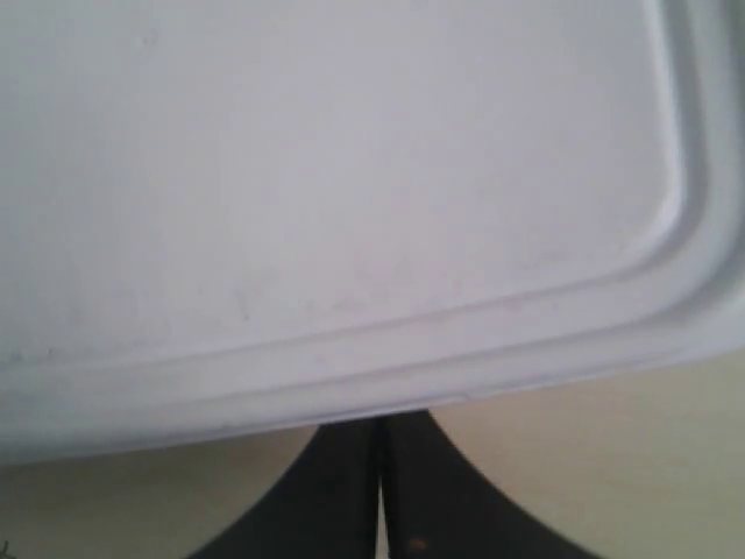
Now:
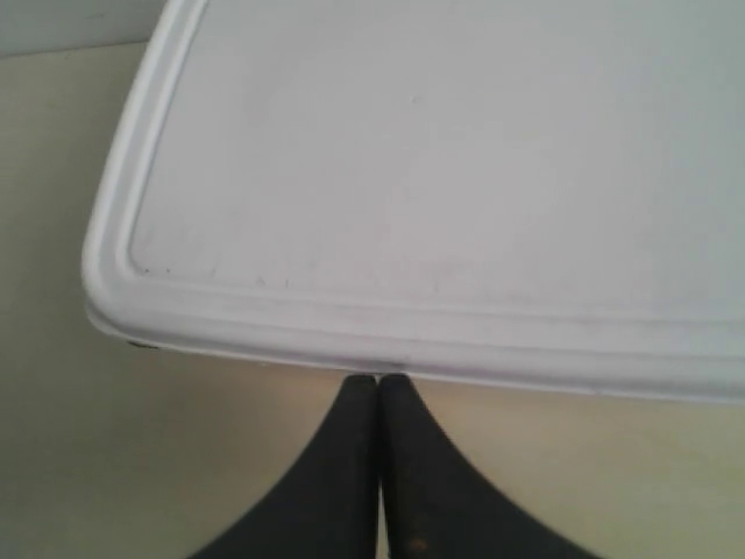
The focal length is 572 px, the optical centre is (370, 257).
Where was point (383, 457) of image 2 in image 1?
on the gripper
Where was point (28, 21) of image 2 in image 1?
out of view
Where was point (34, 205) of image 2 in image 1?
out of view
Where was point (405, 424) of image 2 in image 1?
on the gripper
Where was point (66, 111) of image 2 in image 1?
out of view
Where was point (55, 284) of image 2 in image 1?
out of view
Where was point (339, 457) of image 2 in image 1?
on the gripper
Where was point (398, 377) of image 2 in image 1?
on the gripper
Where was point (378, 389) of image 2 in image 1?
on the gripper
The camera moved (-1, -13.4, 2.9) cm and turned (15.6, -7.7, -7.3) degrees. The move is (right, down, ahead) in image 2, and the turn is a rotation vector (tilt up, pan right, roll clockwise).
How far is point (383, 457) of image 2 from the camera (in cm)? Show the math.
In image 1: it moves with the camera, so can't triangulate
Depth ≈ 9.6 cm
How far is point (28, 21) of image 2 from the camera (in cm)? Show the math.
In image 1: out of view, so can't triangulate
Depth ≈ 31.4 cm
